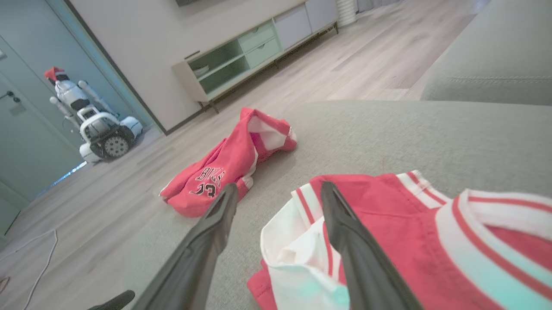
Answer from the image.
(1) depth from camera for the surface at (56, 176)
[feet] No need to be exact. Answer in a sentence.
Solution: In this image, the depth of the surface at (56, 176) is roughly 8ft.
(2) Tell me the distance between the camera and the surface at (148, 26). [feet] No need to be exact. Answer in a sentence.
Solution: The camera sees the surface at (148, 26) at a depth of 6ft.
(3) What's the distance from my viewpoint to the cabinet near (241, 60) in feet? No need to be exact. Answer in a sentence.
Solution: From where the picture was taken, the cabinet near (241, 60) is about 7ft away.
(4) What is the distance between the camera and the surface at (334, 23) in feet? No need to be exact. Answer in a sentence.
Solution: The camera sees the surface at (334, 23) at a depth of 9ft.
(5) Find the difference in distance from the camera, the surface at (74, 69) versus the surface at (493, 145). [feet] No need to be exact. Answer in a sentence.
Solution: The surface at (74, 69) is more remote from the camera than the surface at (493, 145) by 7ft.
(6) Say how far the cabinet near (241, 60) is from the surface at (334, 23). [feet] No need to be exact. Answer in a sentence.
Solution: The distance separating the cabinet near (241, 60) and the surface at (334, 23) is roughly 5ft.
